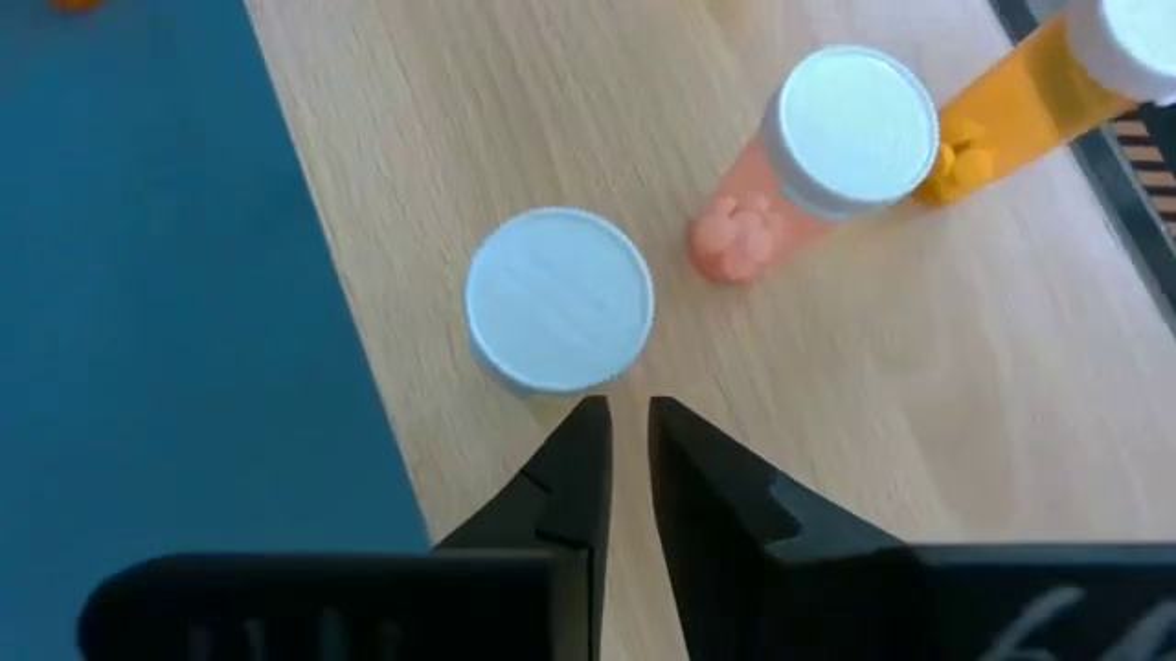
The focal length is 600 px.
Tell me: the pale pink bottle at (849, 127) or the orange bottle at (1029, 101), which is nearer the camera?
The pale pink bottle

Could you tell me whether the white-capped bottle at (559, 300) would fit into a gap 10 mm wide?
No

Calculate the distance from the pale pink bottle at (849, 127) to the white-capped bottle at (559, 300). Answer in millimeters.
About 52 mm

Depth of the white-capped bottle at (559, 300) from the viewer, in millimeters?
About 82 mm

